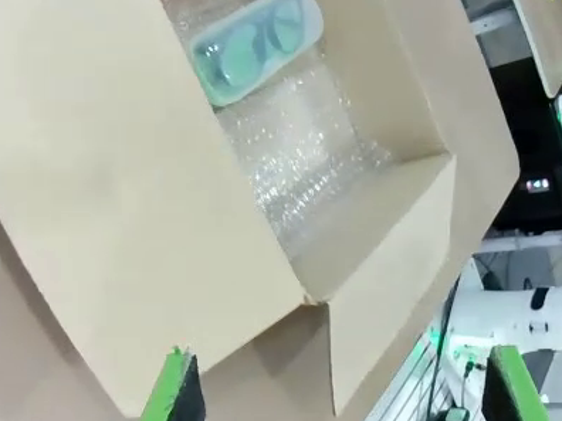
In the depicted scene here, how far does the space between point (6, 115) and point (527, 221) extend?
8.746 feet

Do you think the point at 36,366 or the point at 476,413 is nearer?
the point at 36,366

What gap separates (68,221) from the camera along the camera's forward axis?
24.7 centimetres

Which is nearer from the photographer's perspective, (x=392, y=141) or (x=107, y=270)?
(x=107, y=270)

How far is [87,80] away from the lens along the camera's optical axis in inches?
9.85

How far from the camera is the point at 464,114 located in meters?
0.751

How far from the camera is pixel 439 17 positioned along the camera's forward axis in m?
0.739

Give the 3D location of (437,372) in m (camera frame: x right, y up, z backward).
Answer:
(0.279, -0.292, -0.864)

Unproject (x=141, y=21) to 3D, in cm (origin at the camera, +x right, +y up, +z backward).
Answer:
(-7.8, 10.3, -26.3)

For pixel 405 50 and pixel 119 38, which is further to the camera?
pixel 405 50

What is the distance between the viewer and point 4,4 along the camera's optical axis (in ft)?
0.746

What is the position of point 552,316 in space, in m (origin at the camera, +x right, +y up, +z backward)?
(0.454, -0.179, -0.768)

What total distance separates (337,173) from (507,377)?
0.386 metres

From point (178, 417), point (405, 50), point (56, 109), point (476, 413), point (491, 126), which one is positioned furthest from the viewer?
point (476, 413)

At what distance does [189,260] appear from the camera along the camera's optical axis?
277 millimetres

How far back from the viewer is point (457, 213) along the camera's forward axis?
686 mm

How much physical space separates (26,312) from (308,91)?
0.324 m

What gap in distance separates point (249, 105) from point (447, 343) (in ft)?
2.118

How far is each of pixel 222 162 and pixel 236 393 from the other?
0.658 feet

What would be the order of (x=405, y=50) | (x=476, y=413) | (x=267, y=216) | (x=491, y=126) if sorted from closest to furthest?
(x=267, y=216) < (x=405, y=50) < (x=491, y=126) < (x=476, y=413)

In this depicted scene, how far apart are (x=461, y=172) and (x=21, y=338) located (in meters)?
0.615

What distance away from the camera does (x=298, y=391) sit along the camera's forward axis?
435 millimetres

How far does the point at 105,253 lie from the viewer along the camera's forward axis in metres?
0.256
